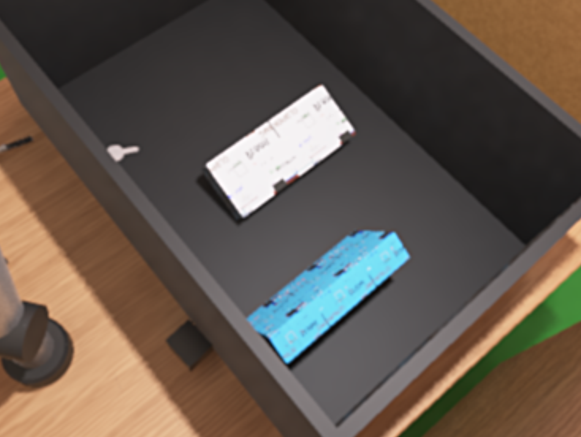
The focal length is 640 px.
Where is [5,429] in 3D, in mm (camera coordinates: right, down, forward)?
(-311, 230, 701)

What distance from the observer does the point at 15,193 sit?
81.0 cm

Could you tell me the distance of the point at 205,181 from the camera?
835mm

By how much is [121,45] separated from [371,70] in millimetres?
359

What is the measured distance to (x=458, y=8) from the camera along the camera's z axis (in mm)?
1306

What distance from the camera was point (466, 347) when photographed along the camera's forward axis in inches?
30.70

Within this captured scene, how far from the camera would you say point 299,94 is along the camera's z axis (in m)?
0.90

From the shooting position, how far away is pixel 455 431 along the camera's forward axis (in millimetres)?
1115

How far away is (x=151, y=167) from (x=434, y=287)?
1.293 feet

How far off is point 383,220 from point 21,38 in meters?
0.51

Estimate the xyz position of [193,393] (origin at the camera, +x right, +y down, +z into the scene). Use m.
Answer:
(-0.110, 0.197, 0.733)

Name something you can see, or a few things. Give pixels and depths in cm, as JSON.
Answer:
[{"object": "block", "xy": [189, 345], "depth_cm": 72.5}, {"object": "box", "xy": [277, 152], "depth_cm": 80.7}]

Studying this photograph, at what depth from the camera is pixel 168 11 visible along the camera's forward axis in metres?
0.91

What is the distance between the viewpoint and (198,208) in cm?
81.9
